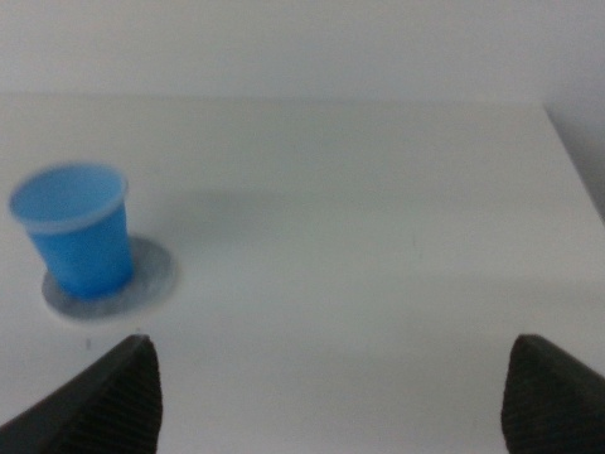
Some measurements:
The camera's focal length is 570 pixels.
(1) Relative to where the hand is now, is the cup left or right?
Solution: left
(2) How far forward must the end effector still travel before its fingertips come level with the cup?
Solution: approximately 211 millimeters
